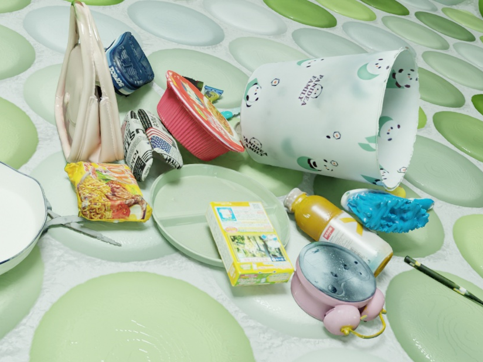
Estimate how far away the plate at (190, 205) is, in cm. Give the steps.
Edge pixels: (152, 215), (288, 215)
Physical size across the line of sight ≈ 21.4 cm
Size in the image = 288 − 152 = 136 px
Focal length ≈ 540 px
Depth = focal length × physical size / size in the image = 540 × 21.4 / 136 = 85.0 cm
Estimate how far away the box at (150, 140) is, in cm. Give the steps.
Edge pixels: (127, 113), (148, 174)
Physical size across the line of sight ≈ 10.7 cm
Size in the image = √((148 − 127)² + (174 − 113)²) = 65 px
Depth = focal length × physical size / size in the image = 540 × 10.7 / 65 = 88.9 cm
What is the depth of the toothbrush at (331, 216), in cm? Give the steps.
Edge pixels: (285, 198), (377, 236)
Physical size across the line of sight ≈ 17.2 cm
Size in the image = √((377 − 285)² + (236 − 198)²) = 100 px
Depth = focal length × physical size / size in the image = 540 × 17.2 / 100 = 92.9 cm
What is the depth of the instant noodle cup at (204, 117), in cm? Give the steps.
Edge pixels: (166, 71), (243, 151)
Physical size across the line of sight ≈ 19.5 cm
Size in the image = √((243 − 166)² + (151 − 71)²) = 111 px
Depth = focal length × physical size / size in the image = 540 × 19.5 / 111 = 94.9 cm
